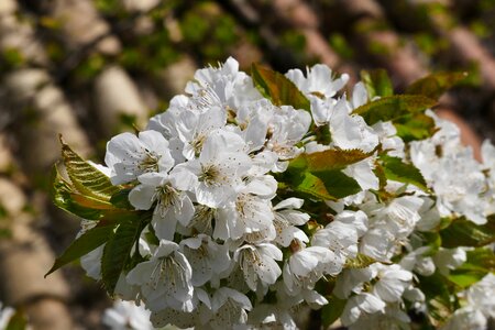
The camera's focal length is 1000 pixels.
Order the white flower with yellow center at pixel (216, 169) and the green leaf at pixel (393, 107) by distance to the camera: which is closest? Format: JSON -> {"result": "white flower with yellow center"}
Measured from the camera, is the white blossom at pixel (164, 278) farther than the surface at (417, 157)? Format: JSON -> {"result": false}
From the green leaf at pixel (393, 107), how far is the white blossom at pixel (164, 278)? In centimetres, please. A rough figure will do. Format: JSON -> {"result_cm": 14}
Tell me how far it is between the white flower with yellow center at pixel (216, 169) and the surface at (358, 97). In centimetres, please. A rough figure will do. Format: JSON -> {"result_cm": 10}
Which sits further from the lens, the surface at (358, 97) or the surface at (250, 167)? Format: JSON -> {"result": "surface at (358, 97)"}
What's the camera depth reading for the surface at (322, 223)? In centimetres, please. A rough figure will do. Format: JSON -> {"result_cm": 44}
